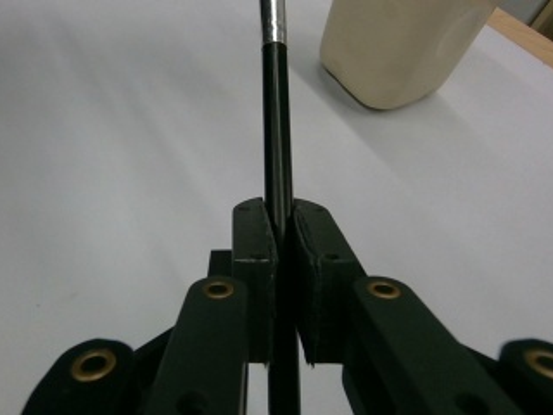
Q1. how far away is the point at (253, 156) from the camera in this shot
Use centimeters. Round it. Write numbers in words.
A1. twenty-four centimetres

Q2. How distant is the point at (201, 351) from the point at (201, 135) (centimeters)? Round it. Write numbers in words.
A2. twenty centimetres

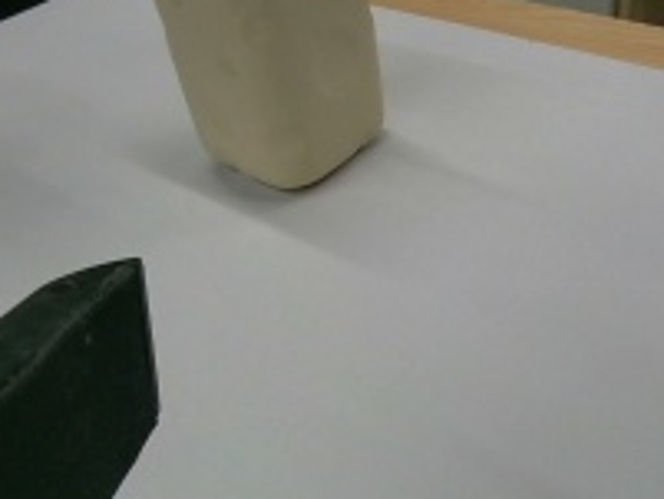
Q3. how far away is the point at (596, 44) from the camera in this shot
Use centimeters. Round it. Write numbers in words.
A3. forty-seven centimetres

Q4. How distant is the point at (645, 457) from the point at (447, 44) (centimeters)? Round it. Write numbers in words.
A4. thirty-two centimetres

